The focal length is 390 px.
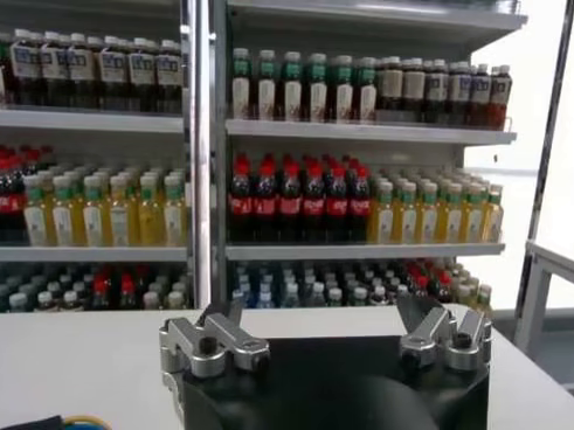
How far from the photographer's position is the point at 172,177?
1.117 metres

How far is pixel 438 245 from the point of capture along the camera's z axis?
1.171 metres

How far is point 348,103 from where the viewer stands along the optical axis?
112.7 centimetres

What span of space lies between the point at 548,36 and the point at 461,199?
1.009 metres

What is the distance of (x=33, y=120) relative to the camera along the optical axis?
1.055 m

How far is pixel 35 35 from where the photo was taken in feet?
3.494

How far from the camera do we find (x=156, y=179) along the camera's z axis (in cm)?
112.5

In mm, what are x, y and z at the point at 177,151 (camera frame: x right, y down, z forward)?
(-396, -231, 1439)

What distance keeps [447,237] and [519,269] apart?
0.935 metres

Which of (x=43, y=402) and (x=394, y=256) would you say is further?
(x=394, y=256)

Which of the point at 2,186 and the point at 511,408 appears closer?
the point at 511,408

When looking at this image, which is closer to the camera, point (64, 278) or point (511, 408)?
point (511, 408)

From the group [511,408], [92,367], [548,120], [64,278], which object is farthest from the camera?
[64,278]

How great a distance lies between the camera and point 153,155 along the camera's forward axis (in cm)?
142.9

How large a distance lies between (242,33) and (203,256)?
773 mm

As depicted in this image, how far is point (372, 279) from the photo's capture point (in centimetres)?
129.4

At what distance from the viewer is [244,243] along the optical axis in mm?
1152

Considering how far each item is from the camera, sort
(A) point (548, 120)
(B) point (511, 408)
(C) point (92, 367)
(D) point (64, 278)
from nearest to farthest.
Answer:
1. (B) point (511, 408)
2. (C) point (92, 367)
3. (A) point (548, 120)
4. (D) point (64, 278)

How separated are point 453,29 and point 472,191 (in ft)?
1.692

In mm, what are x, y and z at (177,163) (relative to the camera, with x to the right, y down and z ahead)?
(-398, -189, 1446)

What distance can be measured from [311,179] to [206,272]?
0.400 m

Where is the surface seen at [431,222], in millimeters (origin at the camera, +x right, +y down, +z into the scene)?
(453, 24, 1180)

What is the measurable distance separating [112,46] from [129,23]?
319 millimetres
